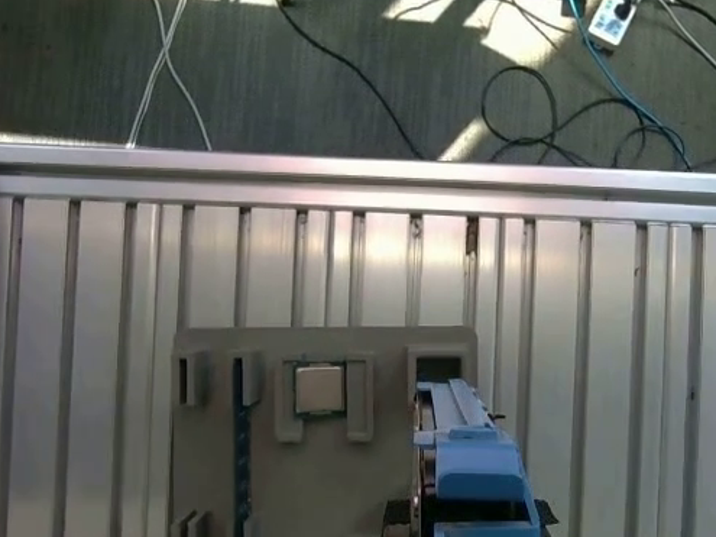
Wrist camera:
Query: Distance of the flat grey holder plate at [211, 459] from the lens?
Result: It's about 15.3 inches away.
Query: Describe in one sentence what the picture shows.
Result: A grey plate holding a small square silver chip sits on a ribbed metal surface next to a blue device, with cables lying on the dark floor beyond.
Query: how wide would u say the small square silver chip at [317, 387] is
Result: Roughly 1.2 inches.
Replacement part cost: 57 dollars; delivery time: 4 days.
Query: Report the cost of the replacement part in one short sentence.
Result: The replacement part costs 57 dollars.
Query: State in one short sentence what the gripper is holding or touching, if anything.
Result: I can't tell for certain whether the gripper is holding or touching anything.
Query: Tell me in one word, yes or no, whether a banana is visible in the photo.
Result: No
